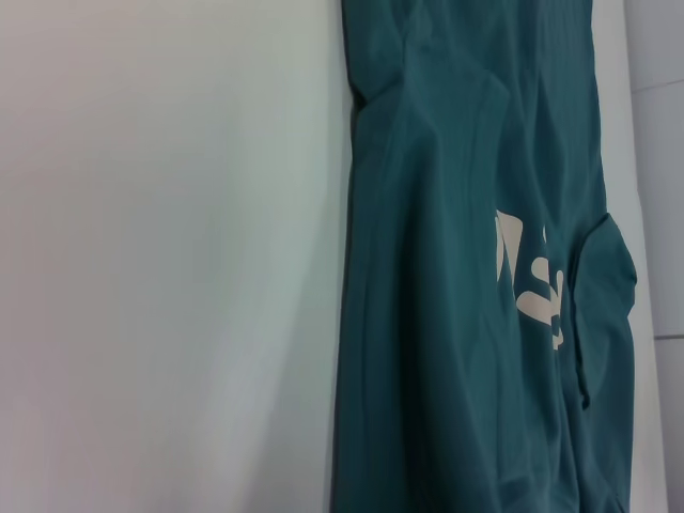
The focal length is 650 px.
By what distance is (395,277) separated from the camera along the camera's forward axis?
0.207 metres

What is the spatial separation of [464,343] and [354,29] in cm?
13.1

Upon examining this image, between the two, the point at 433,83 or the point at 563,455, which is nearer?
the point at 433,83

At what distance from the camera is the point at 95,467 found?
0.119m

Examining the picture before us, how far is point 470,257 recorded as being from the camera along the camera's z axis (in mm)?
291

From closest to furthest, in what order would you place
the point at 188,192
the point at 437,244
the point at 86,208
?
the point at 86,208, the point at 188,192, the point at 437,244

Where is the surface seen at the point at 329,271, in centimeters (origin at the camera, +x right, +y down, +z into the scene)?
(-0.2, 0.3, 19.6)

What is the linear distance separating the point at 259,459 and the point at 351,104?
12.2 centimetres

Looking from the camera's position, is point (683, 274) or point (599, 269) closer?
point (599, 269)

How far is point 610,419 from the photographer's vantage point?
0.466 metres

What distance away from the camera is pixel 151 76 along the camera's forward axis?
14.3cm

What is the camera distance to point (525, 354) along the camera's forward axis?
13.59 inches

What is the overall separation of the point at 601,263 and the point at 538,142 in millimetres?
145

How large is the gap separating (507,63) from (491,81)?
5.3cm

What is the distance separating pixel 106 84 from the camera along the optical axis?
0.433ft

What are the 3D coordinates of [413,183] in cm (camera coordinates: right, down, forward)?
(2.7, -2.7, 22.2)

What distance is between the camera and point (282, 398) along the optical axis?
6.66 inches

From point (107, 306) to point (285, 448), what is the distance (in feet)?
0.215

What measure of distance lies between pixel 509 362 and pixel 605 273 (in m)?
0.240

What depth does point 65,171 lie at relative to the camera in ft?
0.399

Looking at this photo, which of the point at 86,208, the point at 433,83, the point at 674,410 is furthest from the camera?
the point at 674,410

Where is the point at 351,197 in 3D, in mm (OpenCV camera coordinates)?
(5, -21, 213)
